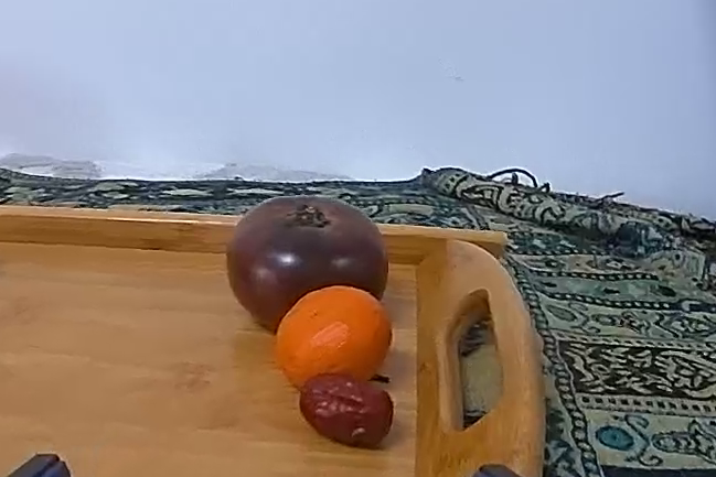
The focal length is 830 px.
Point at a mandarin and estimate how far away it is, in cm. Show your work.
Pixel: (334, 333)
Edges: (276, 340), (390, 329)
Apparent size = sqrt((390 - 276)^2 + (340 - 329)^2) = 115 px
True size ≈ 3.9 cm
Depth = focal length * true size / apparent size = 830 * 3.9 / 115 = 28.1 cm
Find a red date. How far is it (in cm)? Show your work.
Pixel: (352, 413)
Edges: (300, 398), (392, 421)
Apparent size = sqrt((392 - 300)^2 + (421 - 398)^2) = 95 px
True size ≈ 3.0 cm
Depth = focal length * true size / apparent size = 830 * 3.0 / 95 = 26.2 cm
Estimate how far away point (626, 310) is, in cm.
37.3
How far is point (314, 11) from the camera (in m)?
0.605
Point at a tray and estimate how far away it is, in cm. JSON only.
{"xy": [95, 338], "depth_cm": 32.5}
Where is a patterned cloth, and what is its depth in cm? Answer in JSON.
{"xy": [708, 393], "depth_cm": 29.5}
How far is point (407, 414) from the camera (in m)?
0.275
